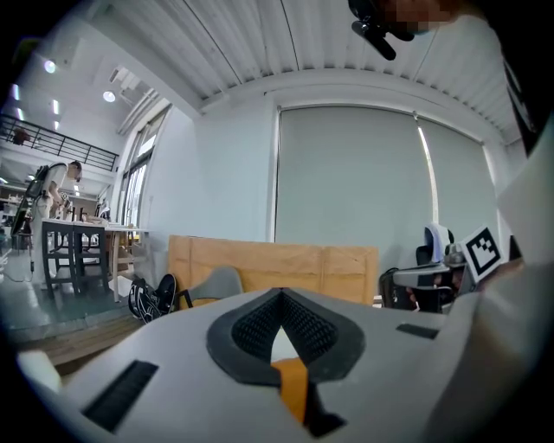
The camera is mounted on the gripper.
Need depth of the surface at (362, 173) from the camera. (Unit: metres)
approx. 1.060 m
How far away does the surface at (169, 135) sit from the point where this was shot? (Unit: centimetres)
approx. 162.0 cm
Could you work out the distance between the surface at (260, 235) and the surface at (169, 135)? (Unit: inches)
approx. 96.8 in
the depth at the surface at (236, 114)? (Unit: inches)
approx. 49.2 in
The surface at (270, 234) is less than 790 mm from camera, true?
no
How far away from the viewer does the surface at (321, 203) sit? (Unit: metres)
approx. 1.131 m
